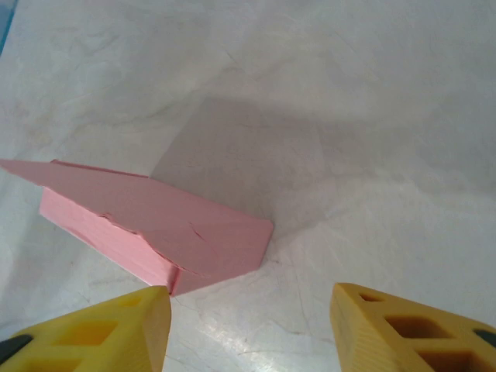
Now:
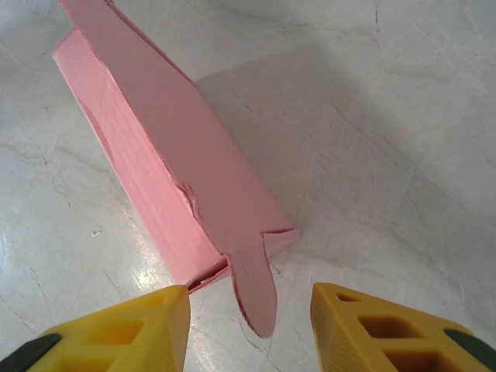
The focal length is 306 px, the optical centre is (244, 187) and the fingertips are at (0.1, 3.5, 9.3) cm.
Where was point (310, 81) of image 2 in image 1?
[216, 121]
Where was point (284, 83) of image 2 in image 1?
[202, 134]
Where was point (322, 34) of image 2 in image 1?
[206, 89]
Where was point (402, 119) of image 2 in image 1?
[286, 99]
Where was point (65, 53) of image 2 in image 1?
[45, 206]
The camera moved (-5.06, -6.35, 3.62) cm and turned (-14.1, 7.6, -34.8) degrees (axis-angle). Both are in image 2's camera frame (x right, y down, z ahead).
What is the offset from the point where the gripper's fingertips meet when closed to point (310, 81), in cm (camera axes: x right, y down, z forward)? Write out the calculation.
Same point in image 1: (216, 121)
Lens distortion: small
With the camera's turn undone = (216, 121) rotated by (14.1, -7.6, 34.8) degrees = (244, 22)
Disparity in x = 244 - 310 = -66 px
Pixels from centre = 244 - 244 = 0 px
Depth = (focal length · move right - pixels from centre · move ahead) / disparity = (306 · (-5.06) - 0 · 3.62) / (-66) = (-1548.36 - 0) / (-66) = -1548.36 / (-66) = 23.5 cm
Right of the camera = (x - centre x) · depth / focal length = (310 - 244) · 23.5 / 306 = 5.1 cm
Down from the camera = (y - centre y) · depth / focal length = (81 - 187) · 23.5 / 306 = -8.1 cm
Offset = (right, down, depth) - fingertips = (5.1, -8.1, 23.5) - (0.1, 3.5, 9.3) = (5.0, -11.6, 14.2) cm
Would closing now pinch that exact spot? no
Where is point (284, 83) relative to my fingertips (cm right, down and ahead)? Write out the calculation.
Same point in image 1: (202, 134)
Lens distortion: small
With the camera's turn undone = (202, 134) rotated by (14.1, -7.6, 34.8) degrees = (223, 24)
Disparity in x = 223 - 284 = -61 px
Pixels from centre = 223 - 244 = -21 px
Depth = (focal length · move right - pixels from centre · move ahead) / disparity = (306 · (-5.06) - (-21) · 3.62) / (-61) = (-1548.36 - (-76.02)) / (-61) = -1472.34 / (-61) = 24.1 cm
Right of the camera = (x - centre x) · depth / focal length = (284 - 244) · 24.1 / 306 = 3.2 cm
Down from the camera = (y - centre y) · depth / focal length = (83 - 187) · 24.1 / 306 = -8.2 cm
Offset = (right, down, depth) - fingertips = (3.2, -8.2, 24.1) - (0.1, 3.5, 9.3) = (3.1, -11.7, 14.8) cm
Would closing now pinch that exact spot? no
